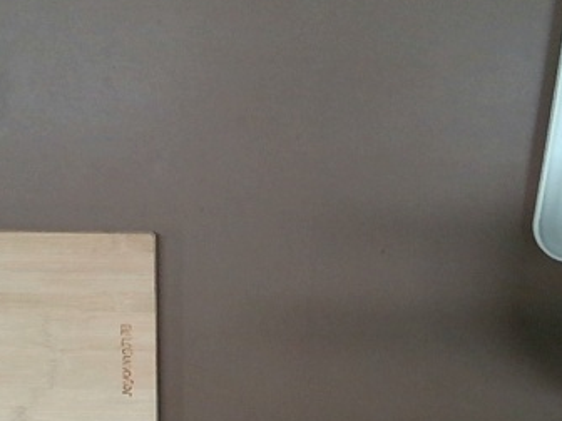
Input: Distance of pixel column 429, row 152 from camera < 81 cm? Return a boolean.
Output: true
Input: From the camera, how far is pixel column 531, row 12 (centimetres)?
Output: 58.5 cm
Input: Need depth of pixel column 82, row 136 from the camera. Report lengths in centimetres.
Output: 56.7 cm
Input: What depth does the camera see pixel column 328, row 126 at (centimetres)?
Output: 58.3 cm
Input: how far is it pixel column 310, row 324 to pixel column 328, row 126
Report lengths in centimetres.
Output: 18.1 cm
